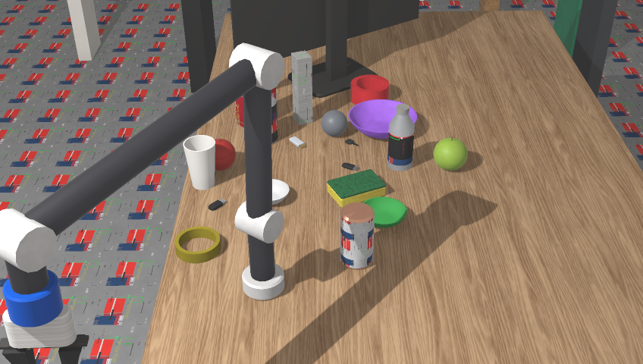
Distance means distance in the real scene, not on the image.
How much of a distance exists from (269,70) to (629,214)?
918mm

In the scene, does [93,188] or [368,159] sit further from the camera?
[368,159]

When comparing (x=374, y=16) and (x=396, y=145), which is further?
(x=374, y=16)

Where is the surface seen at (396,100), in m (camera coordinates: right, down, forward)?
(0.204, -0.223, 2.170)

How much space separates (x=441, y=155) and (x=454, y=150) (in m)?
0.031

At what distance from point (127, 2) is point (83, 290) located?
240.3 cm

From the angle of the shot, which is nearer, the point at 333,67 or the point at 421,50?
the point at 333,67

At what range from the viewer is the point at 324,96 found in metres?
2.185

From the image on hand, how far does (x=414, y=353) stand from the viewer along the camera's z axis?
1394 millimetres

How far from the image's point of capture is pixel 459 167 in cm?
185.4

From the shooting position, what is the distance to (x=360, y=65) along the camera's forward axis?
7.641 feet

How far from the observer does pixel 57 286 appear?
105.0 cm

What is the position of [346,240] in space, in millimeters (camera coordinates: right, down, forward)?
(50, 115, 1549)

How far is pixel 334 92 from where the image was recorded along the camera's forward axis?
219.8cm

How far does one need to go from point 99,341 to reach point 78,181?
1320 millimetres

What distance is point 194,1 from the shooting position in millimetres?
3275

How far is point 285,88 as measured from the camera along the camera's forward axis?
2.234 meters
